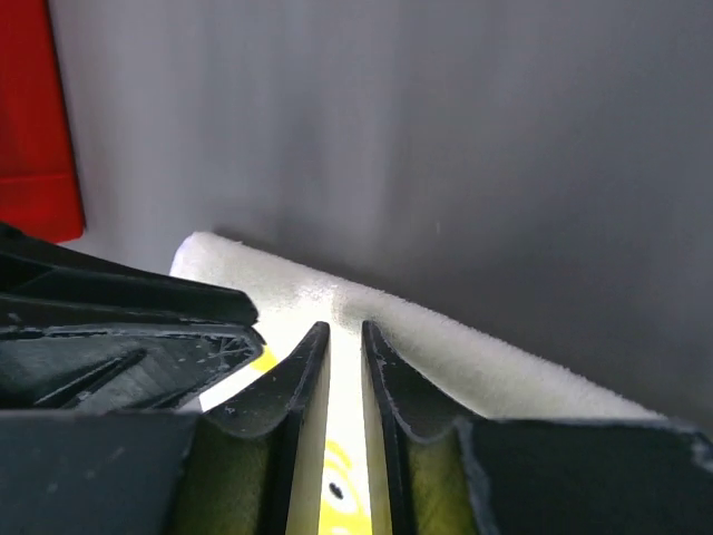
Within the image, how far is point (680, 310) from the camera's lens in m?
0.097

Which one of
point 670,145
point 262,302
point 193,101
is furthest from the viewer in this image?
point 193,101

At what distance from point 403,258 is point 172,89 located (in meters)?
0.163

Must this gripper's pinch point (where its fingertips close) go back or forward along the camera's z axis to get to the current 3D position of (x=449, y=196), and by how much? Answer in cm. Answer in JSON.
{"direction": "back", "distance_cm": 1.9}

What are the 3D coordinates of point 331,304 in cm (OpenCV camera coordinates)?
(-0.9, 1.3, 16.5)

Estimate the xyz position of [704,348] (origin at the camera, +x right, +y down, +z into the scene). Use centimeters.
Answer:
(7.7, 1.7, 9.6)

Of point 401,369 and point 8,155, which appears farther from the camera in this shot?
point 8,155

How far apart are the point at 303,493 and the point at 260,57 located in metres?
0.162

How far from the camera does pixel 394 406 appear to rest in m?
0.079

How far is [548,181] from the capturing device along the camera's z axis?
0.110 metres

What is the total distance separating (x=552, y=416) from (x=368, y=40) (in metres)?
0.122

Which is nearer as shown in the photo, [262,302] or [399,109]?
[399,109]

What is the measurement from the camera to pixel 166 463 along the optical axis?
3.1cm

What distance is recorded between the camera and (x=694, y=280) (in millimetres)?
94

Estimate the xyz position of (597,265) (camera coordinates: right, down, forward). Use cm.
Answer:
(5.9, -0.1, 10.7)

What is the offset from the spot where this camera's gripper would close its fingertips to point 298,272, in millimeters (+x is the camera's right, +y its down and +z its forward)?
(-20, -20, 31)

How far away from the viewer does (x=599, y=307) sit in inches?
4.28

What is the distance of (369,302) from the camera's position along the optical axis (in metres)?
0.154

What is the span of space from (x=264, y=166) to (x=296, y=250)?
3.9 cm

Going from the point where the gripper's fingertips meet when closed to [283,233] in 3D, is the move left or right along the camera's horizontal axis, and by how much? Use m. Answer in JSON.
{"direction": "left", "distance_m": 0.028}

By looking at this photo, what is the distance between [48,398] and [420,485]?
12.5 cm

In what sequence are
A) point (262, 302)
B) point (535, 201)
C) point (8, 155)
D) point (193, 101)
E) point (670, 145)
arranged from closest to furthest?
point (670, 145) < point (535, 201) < point (262, 302) < point (193, 101) < point (8, 155)

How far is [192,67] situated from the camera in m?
0.207

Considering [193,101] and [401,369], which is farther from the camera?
[193,101]

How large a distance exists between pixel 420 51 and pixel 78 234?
14.29 inches

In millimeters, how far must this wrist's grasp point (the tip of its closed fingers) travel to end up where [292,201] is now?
62

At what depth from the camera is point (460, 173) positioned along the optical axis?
12.6 cm
